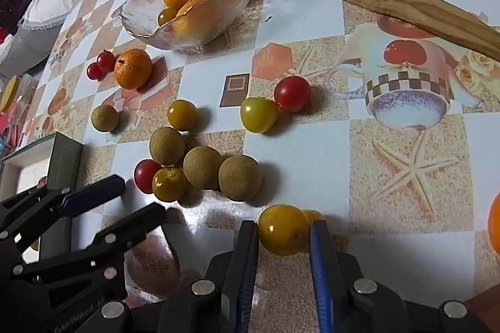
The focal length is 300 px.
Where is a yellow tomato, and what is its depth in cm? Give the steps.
Location: (283, 229)
Edge pixels: (283, 204), (283, 256)
Apparent span = 256 - 204 = 52 px
Physical span: about 2.1 cm
Depth = focal length * physical span / apparent span = 300 * 2.1 / 52 = 12.1 cm
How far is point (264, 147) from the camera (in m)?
0.179
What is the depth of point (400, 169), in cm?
14.6
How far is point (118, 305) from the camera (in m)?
0.065
